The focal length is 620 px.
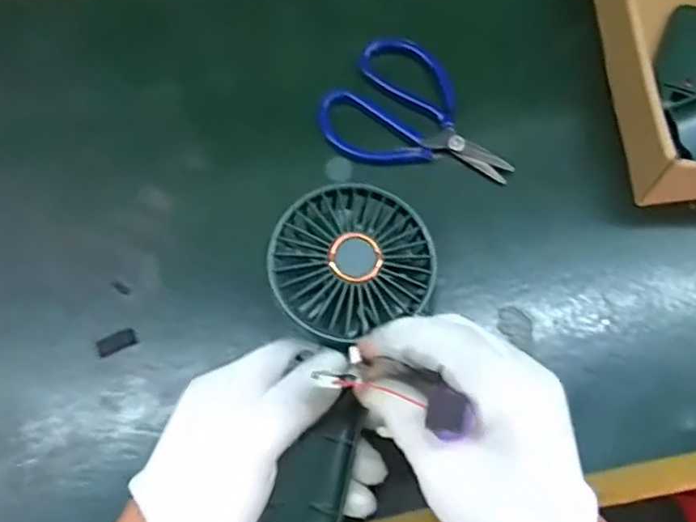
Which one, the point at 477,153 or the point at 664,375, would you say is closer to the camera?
the point at 664,375

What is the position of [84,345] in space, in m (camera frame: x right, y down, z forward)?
(-0.151, 0.050, 0.404)

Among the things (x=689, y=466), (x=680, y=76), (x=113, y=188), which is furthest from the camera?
(x=113, y=188)

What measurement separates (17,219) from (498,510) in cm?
34.1

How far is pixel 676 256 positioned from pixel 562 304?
0.08 meters

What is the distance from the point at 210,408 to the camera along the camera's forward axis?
0.31 metres

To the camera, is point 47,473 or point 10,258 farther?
point 10,258

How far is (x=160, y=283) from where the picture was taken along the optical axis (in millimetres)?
407

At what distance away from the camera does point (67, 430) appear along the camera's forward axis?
1.283 feet

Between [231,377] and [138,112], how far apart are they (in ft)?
0.67

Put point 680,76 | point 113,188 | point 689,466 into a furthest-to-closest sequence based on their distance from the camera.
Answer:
point 113,188, point 680,76, point 689,466

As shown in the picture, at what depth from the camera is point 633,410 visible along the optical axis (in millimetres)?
339

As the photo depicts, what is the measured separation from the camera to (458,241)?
0.39 m

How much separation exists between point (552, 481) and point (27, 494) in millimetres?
288

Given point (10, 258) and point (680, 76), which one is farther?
point (10, 258)

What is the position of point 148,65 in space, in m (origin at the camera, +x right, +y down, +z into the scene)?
(-0.128, -0.130, 0.443)

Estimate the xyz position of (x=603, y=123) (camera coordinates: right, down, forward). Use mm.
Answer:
(168, -91, 386)

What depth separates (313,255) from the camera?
336 millimetres

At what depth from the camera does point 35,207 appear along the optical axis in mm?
431

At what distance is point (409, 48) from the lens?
1.360 feet

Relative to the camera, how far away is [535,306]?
14.57 inches

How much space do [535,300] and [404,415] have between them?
0.13 m

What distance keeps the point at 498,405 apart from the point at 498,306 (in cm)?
11.2
